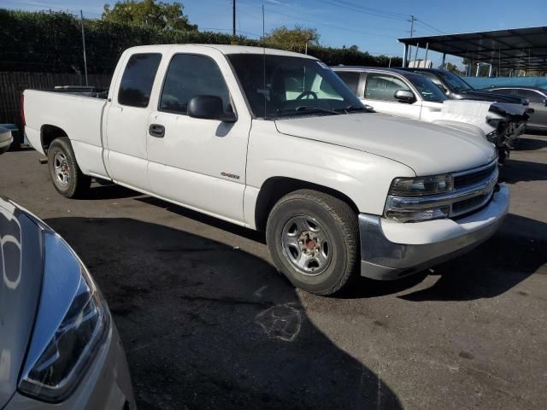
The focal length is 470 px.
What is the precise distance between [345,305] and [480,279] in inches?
56.3

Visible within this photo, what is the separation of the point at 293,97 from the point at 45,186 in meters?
4.49

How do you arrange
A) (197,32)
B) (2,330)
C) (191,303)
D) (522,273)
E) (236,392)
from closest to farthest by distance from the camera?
(2,330) → (236,392) → (191,303) → (522,273) → (197,32)

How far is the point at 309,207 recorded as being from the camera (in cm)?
355

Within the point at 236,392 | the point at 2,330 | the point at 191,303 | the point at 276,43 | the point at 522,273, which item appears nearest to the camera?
the point at 2,330

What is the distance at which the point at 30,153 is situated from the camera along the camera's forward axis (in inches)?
389

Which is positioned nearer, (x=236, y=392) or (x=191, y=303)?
(x=236, y=392)

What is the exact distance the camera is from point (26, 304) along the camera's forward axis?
58.6 inches

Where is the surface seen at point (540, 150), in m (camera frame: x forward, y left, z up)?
(12.82, -7.34, 1.49)

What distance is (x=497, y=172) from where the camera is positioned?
4156 millimetres

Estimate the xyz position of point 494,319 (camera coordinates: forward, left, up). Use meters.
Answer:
(3.52, -1.66, -0.86)

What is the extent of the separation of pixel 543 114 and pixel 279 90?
14.6m

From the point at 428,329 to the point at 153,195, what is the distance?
10.1 ft

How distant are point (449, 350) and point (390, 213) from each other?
38.5 inches

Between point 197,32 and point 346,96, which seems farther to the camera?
point 197,32

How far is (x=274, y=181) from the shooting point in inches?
152

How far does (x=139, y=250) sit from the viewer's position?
14.9 ft

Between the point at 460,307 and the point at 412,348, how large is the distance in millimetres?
816

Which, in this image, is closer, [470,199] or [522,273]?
[470,199]

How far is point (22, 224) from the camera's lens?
1.97 meters

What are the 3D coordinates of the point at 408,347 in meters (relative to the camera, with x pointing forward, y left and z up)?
(3.10, -0.90, -0.95)

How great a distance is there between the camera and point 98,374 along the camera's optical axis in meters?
1.52

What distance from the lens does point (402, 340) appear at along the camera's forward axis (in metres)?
3.19
